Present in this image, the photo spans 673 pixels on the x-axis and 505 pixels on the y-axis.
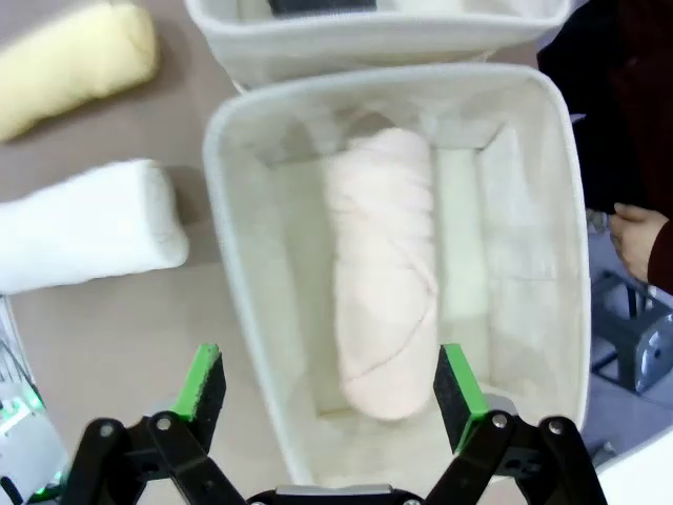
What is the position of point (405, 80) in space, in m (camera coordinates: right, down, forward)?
(0.038, -0.099, 0.193)

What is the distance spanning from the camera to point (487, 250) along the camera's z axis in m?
0.324

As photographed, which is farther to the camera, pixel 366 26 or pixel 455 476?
pixel 366 26

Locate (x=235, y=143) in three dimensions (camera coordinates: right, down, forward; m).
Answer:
(-0.061, -0.069, 0.214)

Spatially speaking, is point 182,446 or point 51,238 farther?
point 51,238

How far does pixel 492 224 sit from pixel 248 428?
30.2cm

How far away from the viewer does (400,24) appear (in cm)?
16.6

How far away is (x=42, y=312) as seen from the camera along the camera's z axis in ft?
1.028

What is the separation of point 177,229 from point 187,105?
4.26 inches

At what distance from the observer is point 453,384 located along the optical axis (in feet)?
0.378

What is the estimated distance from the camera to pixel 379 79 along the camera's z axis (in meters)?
0.188

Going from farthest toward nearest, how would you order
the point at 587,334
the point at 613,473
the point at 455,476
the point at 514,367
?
the point at 613,473
the point at 514,367
the point at 587,334
the point at 455,476

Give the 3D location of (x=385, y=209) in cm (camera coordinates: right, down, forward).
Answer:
(3.1, -3.2, 24.5)

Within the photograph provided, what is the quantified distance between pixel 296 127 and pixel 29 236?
8.72 inches

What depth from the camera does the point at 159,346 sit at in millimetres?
328

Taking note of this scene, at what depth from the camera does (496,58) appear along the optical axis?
0.979 feet

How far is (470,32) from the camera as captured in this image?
0.174 m

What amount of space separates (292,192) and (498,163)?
0.565ft

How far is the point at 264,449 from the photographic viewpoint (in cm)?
35.4

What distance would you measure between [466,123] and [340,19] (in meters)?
0.147

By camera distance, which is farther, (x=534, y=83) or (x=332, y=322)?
(x=332, y=322)

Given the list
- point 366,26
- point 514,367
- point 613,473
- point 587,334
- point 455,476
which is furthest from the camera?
point 613,473

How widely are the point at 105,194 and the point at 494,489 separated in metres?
0.517
